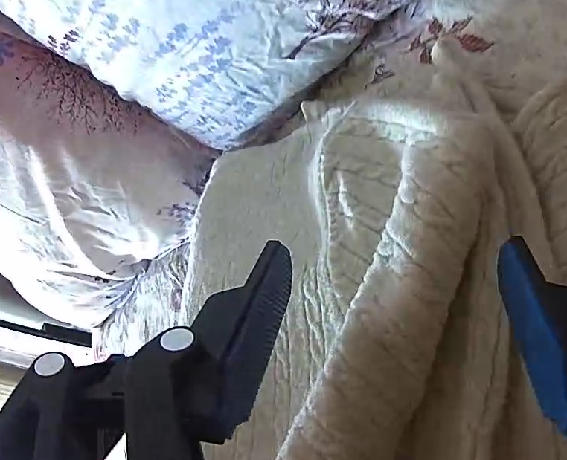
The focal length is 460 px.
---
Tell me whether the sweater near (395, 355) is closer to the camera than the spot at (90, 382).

no

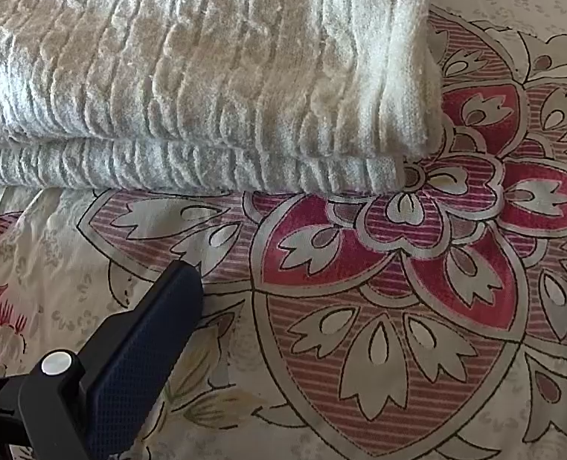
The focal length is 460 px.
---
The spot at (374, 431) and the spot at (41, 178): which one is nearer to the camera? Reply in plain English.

The spot at (374, 431) sits closer.

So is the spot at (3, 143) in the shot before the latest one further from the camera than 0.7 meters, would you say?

no

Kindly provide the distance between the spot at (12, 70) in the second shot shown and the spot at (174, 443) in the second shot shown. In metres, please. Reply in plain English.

About 0.106 meters.

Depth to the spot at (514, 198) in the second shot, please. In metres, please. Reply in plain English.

Roughly 0.113 meters.

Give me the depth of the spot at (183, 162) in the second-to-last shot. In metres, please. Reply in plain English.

About 0.368 meters from the camera.

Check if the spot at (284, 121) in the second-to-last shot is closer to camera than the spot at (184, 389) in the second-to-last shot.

no

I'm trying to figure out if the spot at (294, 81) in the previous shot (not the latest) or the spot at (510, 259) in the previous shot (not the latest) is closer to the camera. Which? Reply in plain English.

The spot at (510, 259) in the previous shot (not the latest) is the nearer one.

